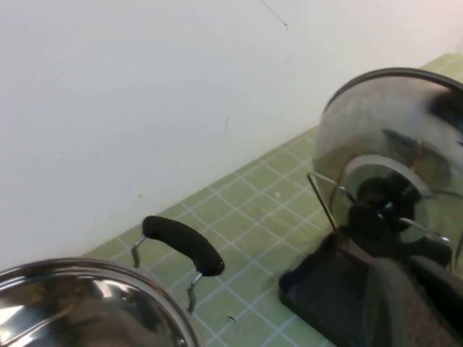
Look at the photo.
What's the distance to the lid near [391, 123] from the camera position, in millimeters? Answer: It's about 376 millimeters away.
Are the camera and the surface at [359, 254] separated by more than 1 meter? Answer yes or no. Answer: no
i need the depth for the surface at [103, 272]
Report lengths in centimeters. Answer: I'd say 36.8 centimeters.
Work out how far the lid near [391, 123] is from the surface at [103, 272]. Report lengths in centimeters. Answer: I'd say 27.4 centimeters.
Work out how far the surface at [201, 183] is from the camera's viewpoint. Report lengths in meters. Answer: The camera is 0.644 meters from the surface at [201, 183].
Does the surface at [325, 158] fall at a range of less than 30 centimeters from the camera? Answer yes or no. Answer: no
